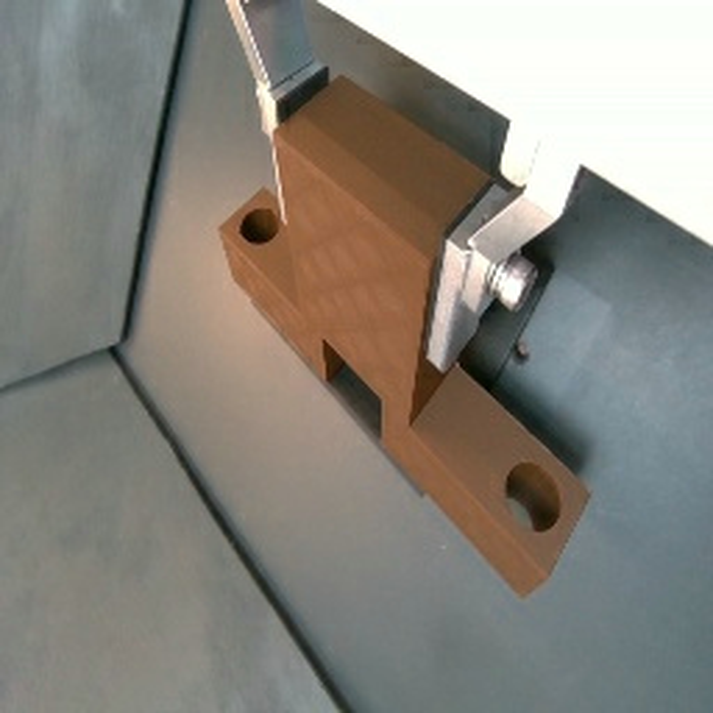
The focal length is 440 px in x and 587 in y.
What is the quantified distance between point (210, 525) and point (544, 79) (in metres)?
0.315

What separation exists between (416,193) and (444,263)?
17 mm

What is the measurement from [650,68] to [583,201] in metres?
0.132

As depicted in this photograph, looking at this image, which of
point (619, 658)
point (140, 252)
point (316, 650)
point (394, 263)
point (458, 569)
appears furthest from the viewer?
point (140, 252)

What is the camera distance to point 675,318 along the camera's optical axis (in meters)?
0.163

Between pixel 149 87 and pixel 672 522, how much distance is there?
13.85 inches

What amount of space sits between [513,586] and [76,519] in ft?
1.054

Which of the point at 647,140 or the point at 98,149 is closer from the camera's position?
the point at 647,140

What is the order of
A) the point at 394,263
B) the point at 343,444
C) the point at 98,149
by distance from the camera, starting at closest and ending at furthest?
the point at 394,263
the point at 343,444
the point at 98,149

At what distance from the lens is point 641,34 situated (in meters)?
0.057

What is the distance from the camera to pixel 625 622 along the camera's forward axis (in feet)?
0.604

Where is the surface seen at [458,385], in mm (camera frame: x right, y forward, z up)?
(44, 173, -9)

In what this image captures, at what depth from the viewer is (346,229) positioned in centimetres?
12.6

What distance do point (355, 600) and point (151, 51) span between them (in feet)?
0.989

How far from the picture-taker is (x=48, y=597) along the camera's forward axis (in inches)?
12.26

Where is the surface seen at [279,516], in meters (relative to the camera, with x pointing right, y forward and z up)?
(-0.047, 0.295, -0.082)

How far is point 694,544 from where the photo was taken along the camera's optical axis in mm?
168

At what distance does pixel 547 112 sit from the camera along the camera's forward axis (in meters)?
0.068

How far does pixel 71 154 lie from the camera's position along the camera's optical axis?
31.1 cm

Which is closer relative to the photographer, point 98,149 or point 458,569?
point 458,569

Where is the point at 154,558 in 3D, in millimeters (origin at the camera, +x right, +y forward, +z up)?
(-142, 316, -111)

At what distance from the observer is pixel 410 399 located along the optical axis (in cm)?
14.8

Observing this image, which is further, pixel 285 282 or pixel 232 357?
pixel 232 357
